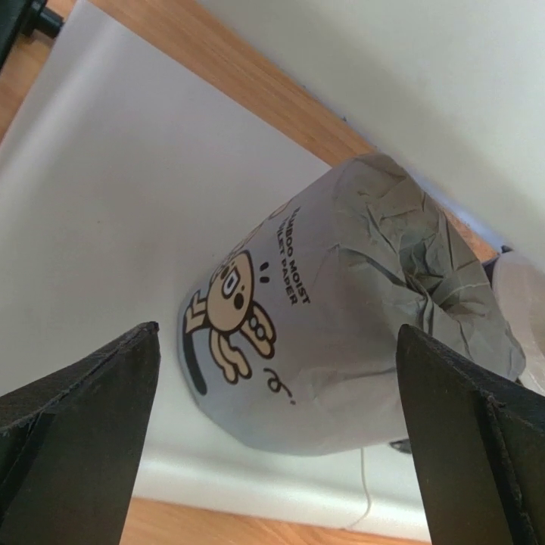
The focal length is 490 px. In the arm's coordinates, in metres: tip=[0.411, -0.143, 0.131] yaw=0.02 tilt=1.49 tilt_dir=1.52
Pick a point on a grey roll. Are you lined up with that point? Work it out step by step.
Grey roll: at (357, 329)
Spot straight below the gripper: (139, 415)
Error right in the picture: about 0.029 m
Error up in the picture: about 0.011 m
Picture right, in the arm's axes = (cos(yaw), sin(yaw)) = (cos(0.02), sin(0.02)) = (1.000, 0.020)
Picture up, in the arm's axes = (-sin(yaw), cos(yaw)) = (-0.020, 1.000)
Move = error right * picture right + error up * picture up = 0.029 * (1.000, 0.020) + 0.011 * (-0.020, 1.000) = (0.029, 0.012) m
Target = tip + move = (0.411, -0.143) + (0.029, 0.012) = (0.440, -0.131) m
Length of the move = sqrt(0.029^2 + 0.012^2) = 0.031 m
Lined up (within 0.02 m)? 0.031 >= 0.02, so no
